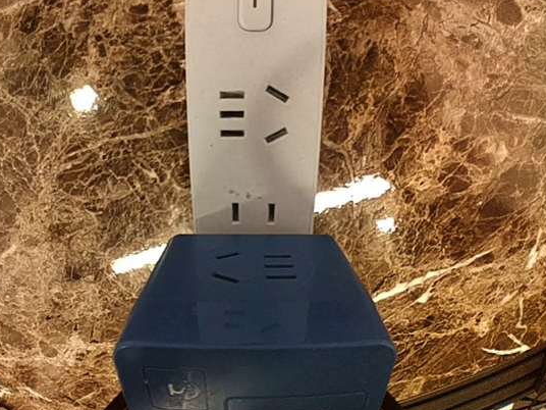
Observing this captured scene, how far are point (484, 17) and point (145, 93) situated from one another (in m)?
0.149

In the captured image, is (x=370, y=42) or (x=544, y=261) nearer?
(x=370, y=42)

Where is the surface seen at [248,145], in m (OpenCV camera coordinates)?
(-0.008, -0.019, 0.113)

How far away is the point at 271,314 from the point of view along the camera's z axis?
7.3cm

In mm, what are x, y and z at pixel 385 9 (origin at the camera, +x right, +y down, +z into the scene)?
(45, -77, 119)

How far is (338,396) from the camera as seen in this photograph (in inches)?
2.60

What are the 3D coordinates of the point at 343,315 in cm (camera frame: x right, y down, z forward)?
(1.6, 2.4, 7.3)

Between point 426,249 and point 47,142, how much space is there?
191 mm

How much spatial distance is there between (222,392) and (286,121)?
0.081 m

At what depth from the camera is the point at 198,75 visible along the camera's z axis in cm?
10.3

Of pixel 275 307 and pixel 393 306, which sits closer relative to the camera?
pixel 275 307

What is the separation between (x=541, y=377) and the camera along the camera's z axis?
0.227 metres

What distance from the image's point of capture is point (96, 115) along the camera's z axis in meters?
0.132

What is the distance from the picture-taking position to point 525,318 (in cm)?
19.4

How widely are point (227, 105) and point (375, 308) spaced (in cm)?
7.4

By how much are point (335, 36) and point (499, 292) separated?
0.176m

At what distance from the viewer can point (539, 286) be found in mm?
183

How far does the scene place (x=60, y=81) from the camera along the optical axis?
4.91 inches

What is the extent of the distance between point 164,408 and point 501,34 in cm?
18.4

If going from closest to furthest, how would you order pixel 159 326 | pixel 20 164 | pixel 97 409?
pixel 159 326 < pixel 20 164 < pixel 97 409

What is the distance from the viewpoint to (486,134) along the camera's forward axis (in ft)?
0.463

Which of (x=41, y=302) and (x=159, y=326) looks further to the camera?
(x=41, y=302)

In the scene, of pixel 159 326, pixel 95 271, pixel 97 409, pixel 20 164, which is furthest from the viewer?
pixel 97 409
